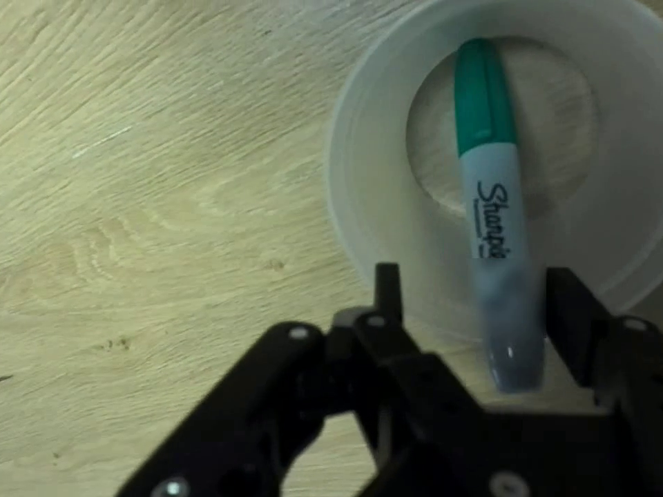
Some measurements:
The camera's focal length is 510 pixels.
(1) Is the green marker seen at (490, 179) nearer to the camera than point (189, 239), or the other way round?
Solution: green marker seen at (490, 179)
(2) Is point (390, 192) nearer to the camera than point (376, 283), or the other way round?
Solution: point (376, 283)
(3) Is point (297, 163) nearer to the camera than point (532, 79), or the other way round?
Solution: point (532, 79)
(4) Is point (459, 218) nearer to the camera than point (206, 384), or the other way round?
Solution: point (459, 218)
